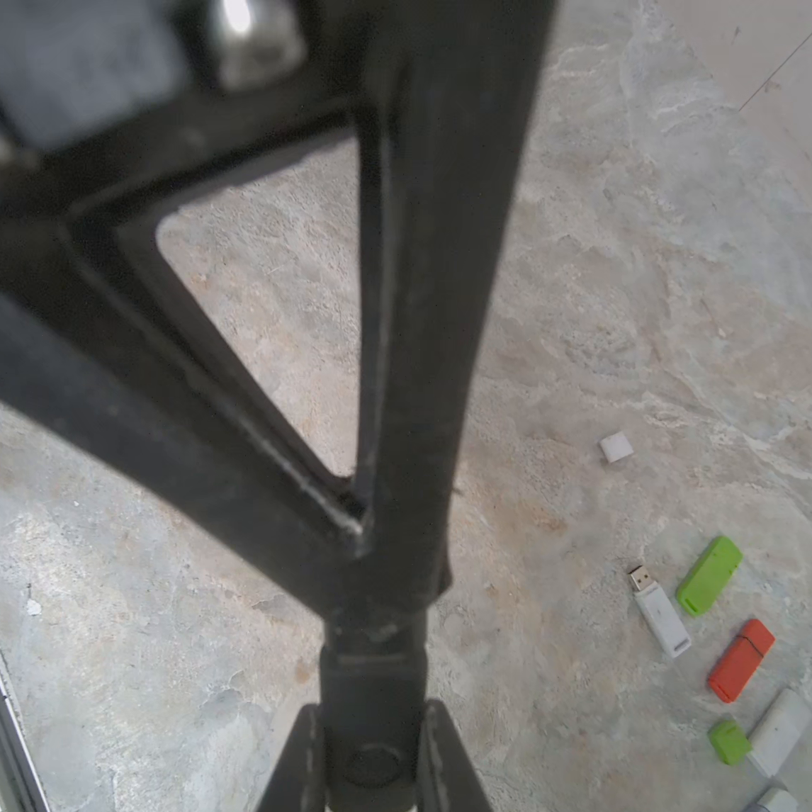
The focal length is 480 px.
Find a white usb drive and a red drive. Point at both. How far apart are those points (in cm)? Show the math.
White usb drive: pixel (651, 600), depth ≈ 31.0 cm
Red drive: pixel (750, 647), depth ≈ 31.2 cm
Difference in the image plane ≈ 7.3 cm
Depth difference = 31.2 - 31.0 = 0.2 cm
Distance = sqrt(difference in the image plane^2 + depth difference^2) = sqrt(7.3^2 + 0.2^2) = 7.3 cm
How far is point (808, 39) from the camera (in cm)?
40.0
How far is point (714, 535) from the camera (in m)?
0.336
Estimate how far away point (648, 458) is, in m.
0.343
